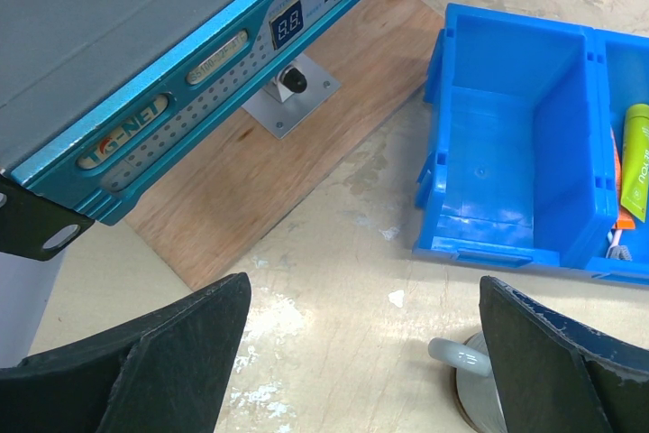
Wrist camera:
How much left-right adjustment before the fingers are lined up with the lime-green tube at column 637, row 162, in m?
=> Probably 0.297 metres to the right.
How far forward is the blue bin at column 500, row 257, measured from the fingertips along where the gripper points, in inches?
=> 5.8 inches.
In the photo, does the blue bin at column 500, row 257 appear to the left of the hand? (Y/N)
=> N
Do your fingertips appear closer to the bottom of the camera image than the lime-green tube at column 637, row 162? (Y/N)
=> Y.
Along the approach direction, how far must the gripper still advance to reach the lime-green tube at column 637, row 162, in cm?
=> 25.9 centimetres.
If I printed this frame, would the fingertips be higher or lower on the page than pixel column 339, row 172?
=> In the frame, the fingertips appear lower than pixel column 339, row 172.
